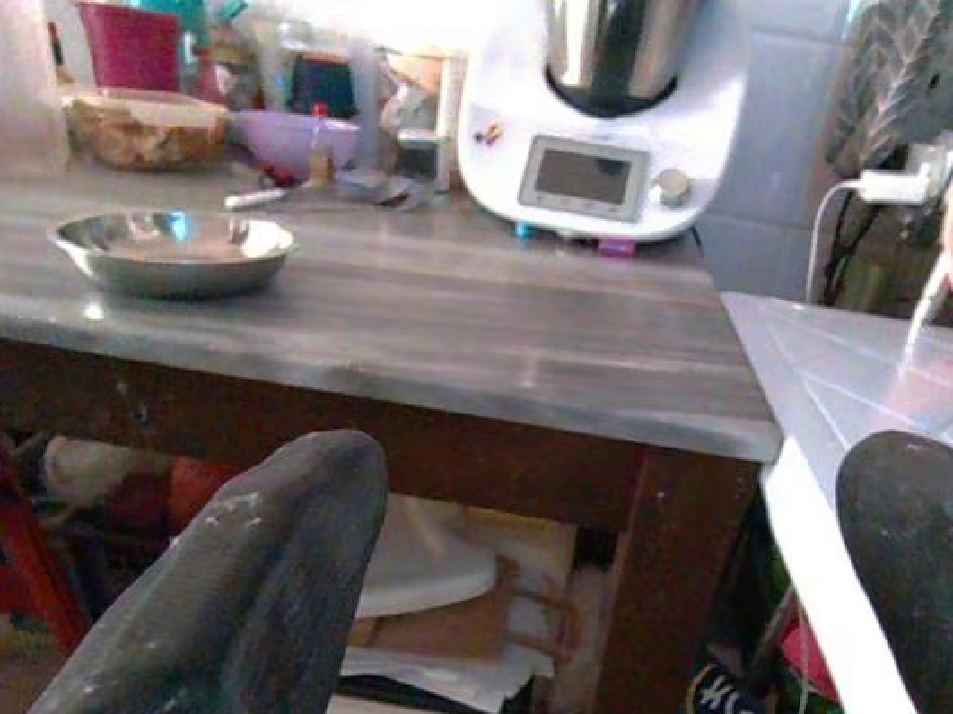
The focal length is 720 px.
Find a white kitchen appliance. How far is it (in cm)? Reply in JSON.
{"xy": [560, 169], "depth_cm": 74.0}
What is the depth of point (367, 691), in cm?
80.7
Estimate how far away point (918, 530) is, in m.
0.079
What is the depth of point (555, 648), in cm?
85.8
